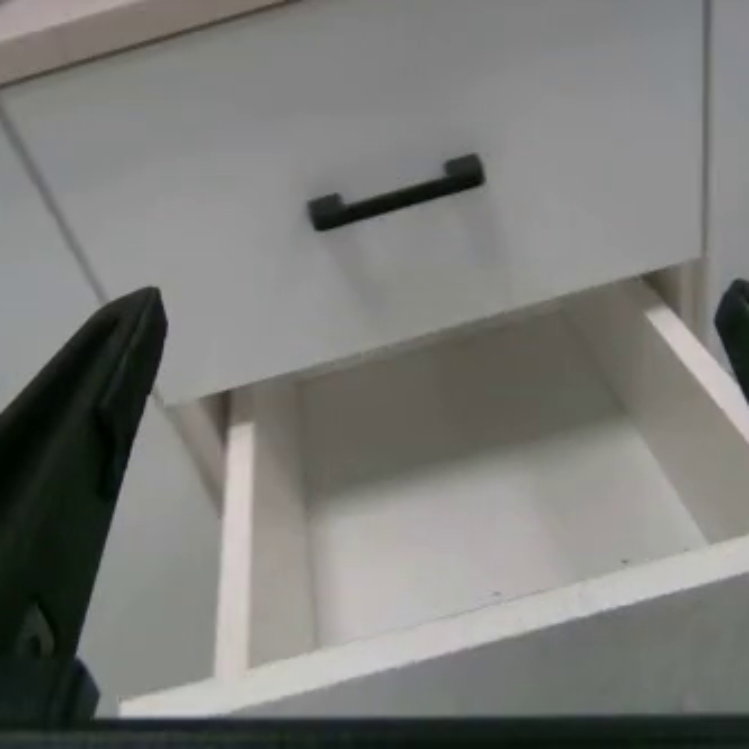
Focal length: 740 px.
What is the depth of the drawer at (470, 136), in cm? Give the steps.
Actual size ≈ 37.2 cm
Endpoints: (81, 248), (700, 71)
Apparent size = √((700 - 81)² + (248 - 71)²) = 644 px
Distance = focal length × actual size / apparent size = 740 × 37.2 / 644 = 42.7 cm
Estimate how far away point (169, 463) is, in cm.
51.9
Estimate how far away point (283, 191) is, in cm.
42.5
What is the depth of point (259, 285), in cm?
45.5
